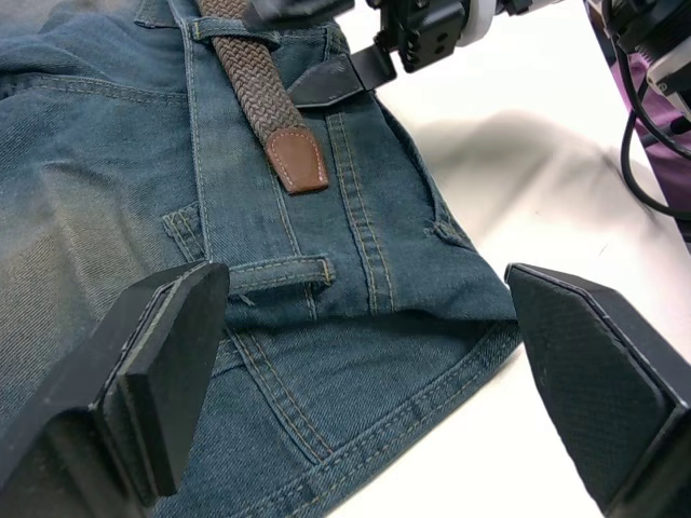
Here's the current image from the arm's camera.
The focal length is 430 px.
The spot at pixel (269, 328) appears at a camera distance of 18.9 centimeters.
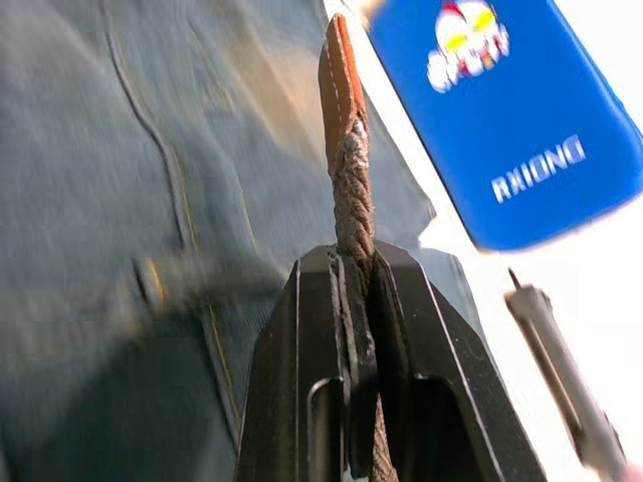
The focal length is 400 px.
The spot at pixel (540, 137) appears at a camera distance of 44.8 centimeters.
